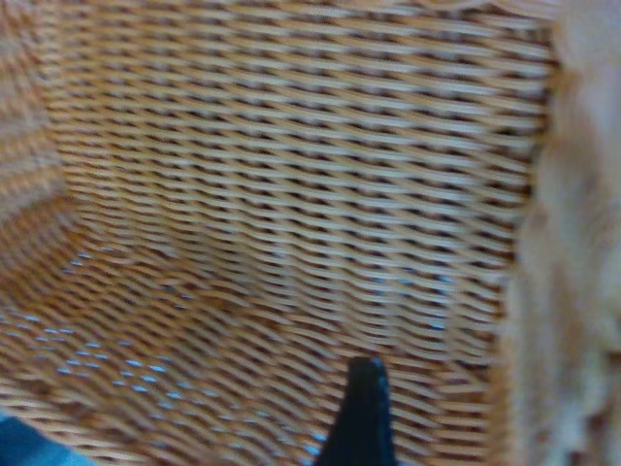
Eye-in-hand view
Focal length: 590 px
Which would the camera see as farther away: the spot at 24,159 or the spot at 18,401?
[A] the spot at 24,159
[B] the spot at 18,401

A

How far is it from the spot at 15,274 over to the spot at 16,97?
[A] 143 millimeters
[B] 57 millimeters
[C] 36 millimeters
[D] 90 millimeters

D

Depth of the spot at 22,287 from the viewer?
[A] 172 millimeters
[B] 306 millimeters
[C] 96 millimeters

B

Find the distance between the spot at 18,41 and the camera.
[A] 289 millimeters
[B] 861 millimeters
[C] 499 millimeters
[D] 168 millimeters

A

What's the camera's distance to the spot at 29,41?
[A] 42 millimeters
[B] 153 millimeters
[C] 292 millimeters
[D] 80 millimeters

C

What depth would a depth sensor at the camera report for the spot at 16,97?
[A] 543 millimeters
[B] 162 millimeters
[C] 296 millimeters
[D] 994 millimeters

C

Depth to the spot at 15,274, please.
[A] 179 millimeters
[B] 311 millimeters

B

